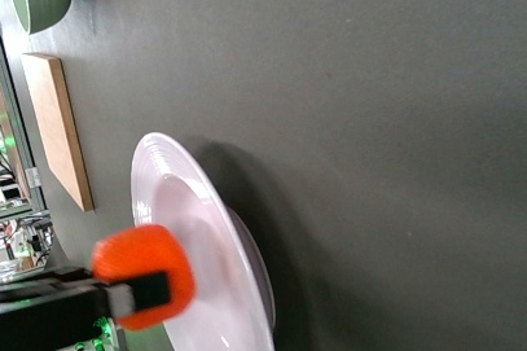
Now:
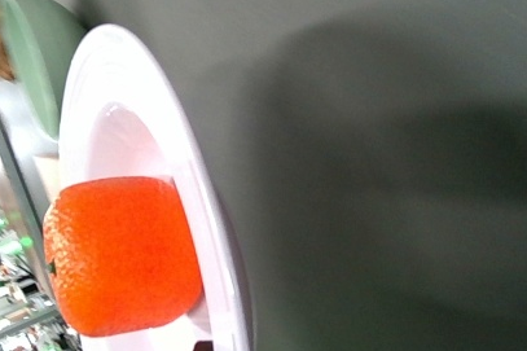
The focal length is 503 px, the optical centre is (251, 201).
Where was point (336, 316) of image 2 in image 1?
hidden
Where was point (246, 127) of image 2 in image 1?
[162, 40]
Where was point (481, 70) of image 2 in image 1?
[266, 13]
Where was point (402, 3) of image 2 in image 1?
out of view
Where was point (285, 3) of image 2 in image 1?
out of view
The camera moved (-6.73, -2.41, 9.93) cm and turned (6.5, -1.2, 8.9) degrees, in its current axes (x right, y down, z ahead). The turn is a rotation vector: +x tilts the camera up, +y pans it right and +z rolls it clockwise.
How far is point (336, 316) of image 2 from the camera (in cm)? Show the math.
In image 1: hidden, so can't triangulate
Depth by eye ≈ 25.8 cm
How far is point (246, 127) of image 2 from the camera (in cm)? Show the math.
In image 1: (162, 40)
Lens distortion: small
Without the rotation = (162, 40) rotated by (-6.5, 1.2, -8.9) degrees = (156, 115)
Parallax in x = 156 − 246 = -90 px
Pixels from centre = 156 − 251 = -95 px
Depth = (focal length × move right − pixels from centre × move ahead) / parallax = (503 × (-6.73) − (-95) × 9.93) / (-90) = (-3385.19 − (-943.35)) / (-90) = -2441.84 / (-90) = 27.1 cm
